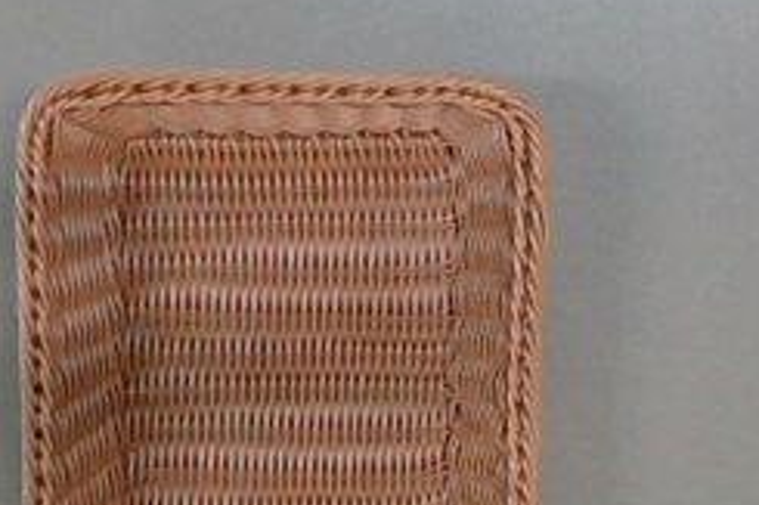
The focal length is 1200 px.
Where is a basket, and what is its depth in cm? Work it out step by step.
Position in the image: (280, 267)
Edge pixels: (26, 418), (534, 418)
Size in pixels = 534 - 26 = 508 px
Physical size ≈ 23.9 cm
Depth = focal length × physical size / size in pixels = 1200 × 23.9 / 508 = 56.5 cm
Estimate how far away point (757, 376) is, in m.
0.641
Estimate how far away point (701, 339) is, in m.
0.637
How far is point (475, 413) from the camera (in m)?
0.609
